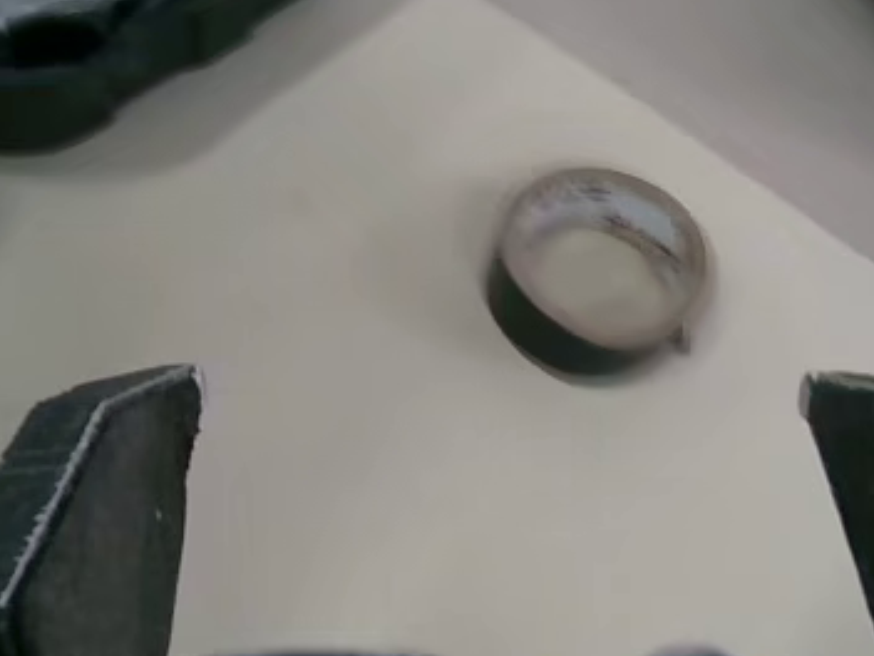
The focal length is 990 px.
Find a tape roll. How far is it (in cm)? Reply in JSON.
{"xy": [582, 202], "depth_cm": 23.5}
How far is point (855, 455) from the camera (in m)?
0.094
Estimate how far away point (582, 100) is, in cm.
27.6
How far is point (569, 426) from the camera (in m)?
0.216
